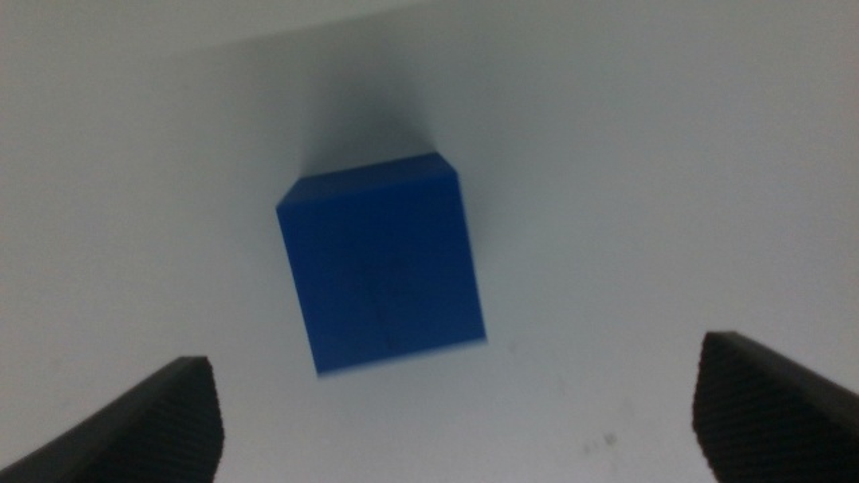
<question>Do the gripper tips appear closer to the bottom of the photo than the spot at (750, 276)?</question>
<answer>yes</answer>
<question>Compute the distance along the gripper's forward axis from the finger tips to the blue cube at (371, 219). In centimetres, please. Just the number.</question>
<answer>5.6</answer>
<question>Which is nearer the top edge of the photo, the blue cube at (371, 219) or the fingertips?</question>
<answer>the blue cube at (371, 219)</answer>
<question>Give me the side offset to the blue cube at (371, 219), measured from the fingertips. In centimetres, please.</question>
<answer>left 2.1</answer>
